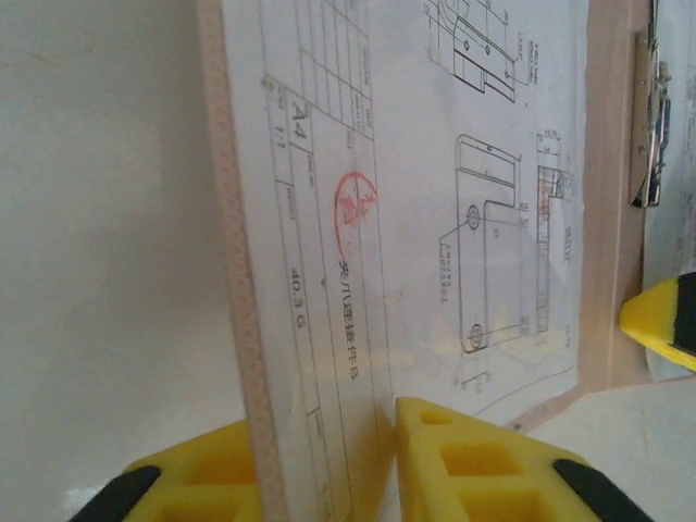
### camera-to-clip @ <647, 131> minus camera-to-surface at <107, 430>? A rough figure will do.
104 millimetres, approximately.

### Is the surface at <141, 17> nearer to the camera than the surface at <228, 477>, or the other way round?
The surface at <228, 477> sits closer.

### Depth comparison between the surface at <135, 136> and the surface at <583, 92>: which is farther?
The surface at <583, 92> lies farther out.

